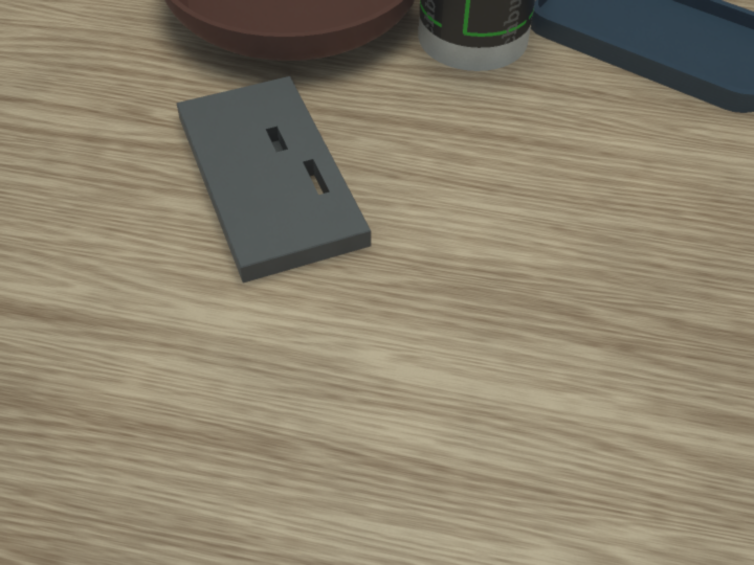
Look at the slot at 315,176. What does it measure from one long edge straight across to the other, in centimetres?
~0.5 centimetres
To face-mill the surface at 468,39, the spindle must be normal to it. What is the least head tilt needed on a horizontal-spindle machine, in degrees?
~0 degrees
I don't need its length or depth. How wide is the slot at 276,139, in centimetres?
~0.6 centimetres
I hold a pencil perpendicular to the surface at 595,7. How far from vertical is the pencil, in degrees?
~0 degrees
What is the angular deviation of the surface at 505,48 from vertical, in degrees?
~1 degree
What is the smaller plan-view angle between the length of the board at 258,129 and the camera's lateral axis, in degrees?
~68 degrees
